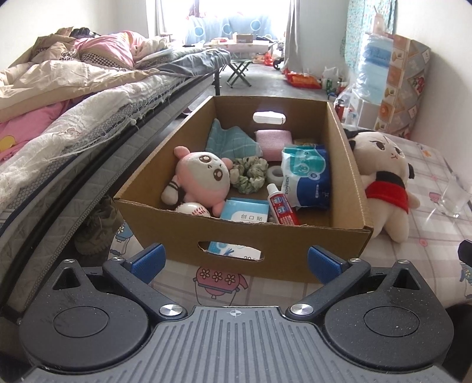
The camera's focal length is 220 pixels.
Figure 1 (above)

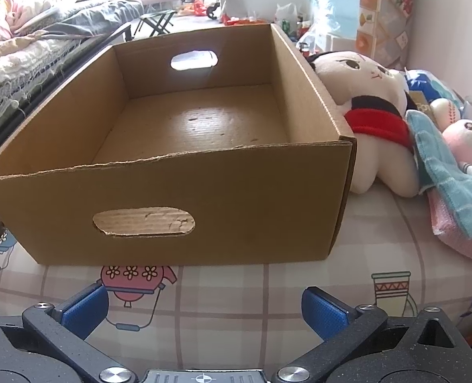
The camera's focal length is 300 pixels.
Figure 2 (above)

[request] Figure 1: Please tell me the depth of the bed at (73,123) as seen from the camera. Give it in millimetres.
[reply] approximately 406 millimetres
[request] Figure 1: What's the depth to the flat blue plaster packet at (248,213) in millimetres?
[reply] approximately 322 millimetres
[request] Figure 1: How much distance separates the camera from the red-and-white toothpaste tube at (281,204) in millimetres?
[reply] approximately 312 millimetres
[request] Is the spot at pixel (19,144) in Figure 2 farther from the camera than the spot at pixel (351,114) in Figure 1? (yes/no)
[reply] no
